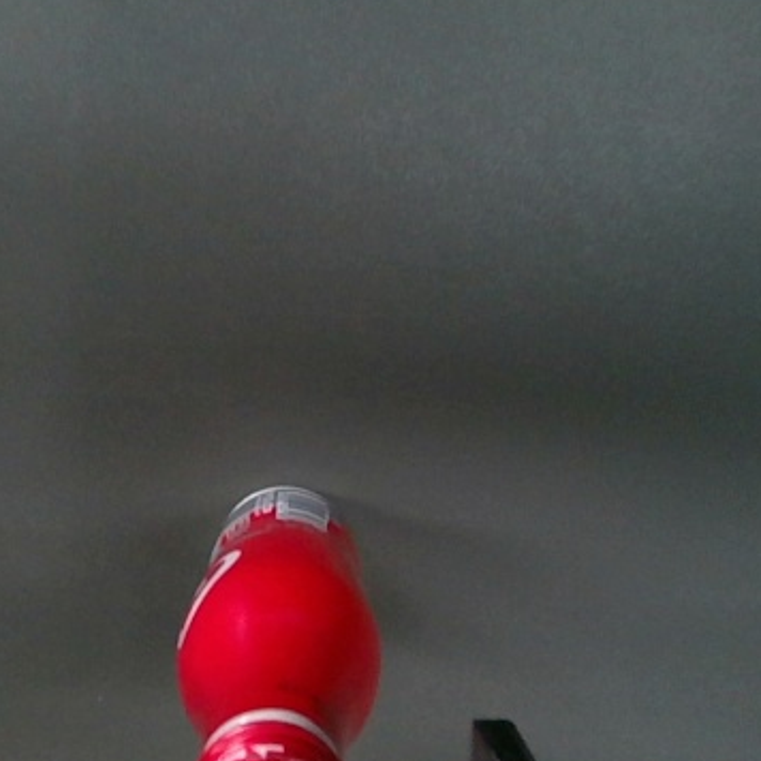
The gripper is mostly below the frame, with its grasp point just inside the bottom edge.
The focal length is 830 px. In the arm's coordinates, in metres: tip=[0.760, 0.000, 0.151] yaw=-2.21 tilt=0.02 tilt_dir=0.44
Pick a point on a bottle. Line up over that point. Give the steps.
Bottle: at (276, 655)
Going straight down, the gripper lands at: (219, 735)
Offset right in the picture ≈ 0.011 m
Offset up in the picture ≈ 0.011 m
Picture right, in the arm's axes = (cos(yaw), sin(yaw)) = (cos(-2.21), sin(-2.21)) = (-0.597, -0.803)
Picture up, in the arm's axes = (-sin(yaw), cos(yaw)) = (0.803, -0.597)
Move = offset right × picture right + offset up × picture up = 0.011 × (-0.597, -0.803) + 0.011 × (0.803, -0.597) = (0.002, -0.015) m
Goal = tip + move = (0.760, 0.000) + (0.002, -0.015) = (0.762, -0.015) m
Length of the move = √(0.002² + (-0.015)²) = 0.015 m
Lined up to begin with (within 0.02 m)? 0.015 < 0.02, so yes
